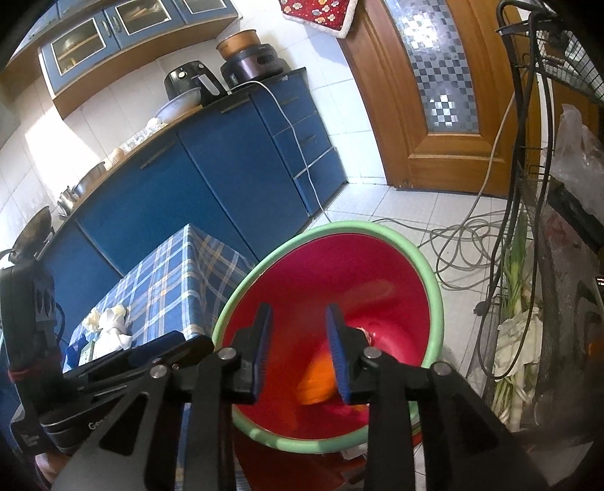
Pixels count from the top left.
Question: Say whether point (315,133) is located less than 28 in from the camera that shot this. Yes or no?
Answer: No.

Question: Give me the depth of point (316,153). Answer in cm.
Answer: ~119.3 cm.

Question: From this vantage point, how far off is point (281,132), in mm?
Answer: ~1002 mm.

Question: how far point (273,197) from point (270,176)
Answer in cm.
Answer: ~10.0 cm.

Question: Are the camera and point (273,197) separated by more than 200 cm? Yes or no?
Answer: No.

